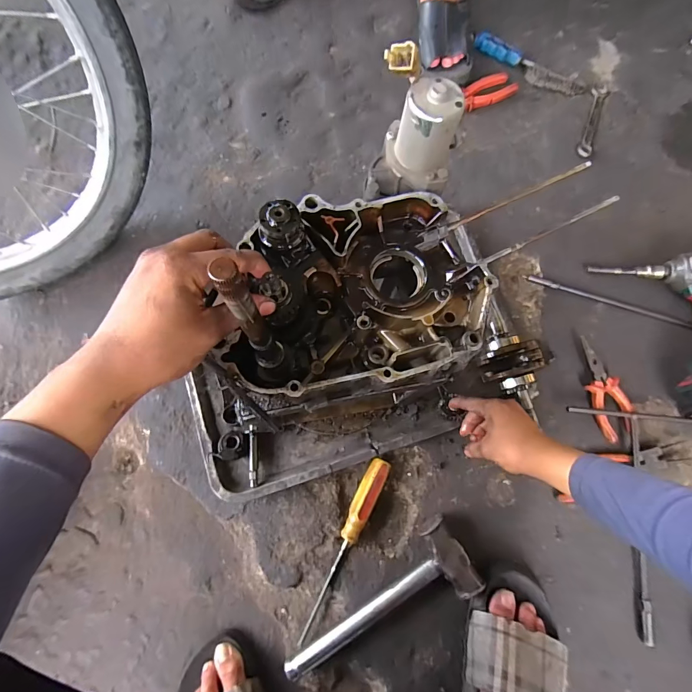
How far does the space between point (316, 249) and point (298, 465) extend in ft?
1.074

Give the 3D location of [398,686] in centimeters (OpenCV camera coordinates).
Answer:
(6.5, 42.8, 45.9)

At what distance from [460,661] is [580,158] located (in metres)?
0.814

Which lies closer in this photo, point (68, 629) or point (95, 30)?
point (95, 30)

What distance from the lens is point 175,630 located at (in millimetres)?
491

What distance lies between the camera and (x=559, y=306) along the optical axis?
0.600 meters

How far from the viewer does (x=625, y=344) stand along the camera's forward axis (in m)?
0.576

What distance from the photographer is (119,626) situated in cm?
48.7

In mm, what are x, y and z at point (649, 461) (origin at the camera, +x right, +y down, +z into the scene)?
(437, 166, 526)

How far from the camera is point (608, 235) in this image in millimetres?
633

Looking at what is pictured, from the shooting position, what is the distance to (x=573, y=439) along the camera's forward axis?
543 mm

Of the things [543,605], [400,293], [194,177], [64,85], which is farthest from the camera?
[64,85]

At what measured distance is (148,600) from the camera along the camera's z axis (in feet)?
1.629

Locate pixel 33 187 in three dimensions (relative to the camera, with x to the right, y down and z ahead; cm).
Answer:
(-53.4, -27.1, 62.4)

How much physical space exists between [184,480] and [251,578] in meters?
0.163

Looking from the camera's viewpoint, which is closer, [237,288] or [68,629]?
[237,288]

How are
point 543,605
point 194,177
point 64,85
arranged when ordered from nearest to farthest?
1. point 543,605
2. point 194,177
3. point 64,85

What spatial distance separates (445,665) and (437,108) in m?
0.629

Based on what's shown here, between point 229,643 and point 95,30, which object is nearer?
point 95,30

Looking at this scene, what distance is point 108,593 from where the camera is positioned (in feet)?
1.625

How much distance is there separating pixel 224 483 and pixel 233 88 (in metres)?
0.719

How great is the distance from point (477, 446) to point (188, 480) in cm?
40.2

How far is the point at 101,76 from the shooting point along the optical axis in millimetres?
455
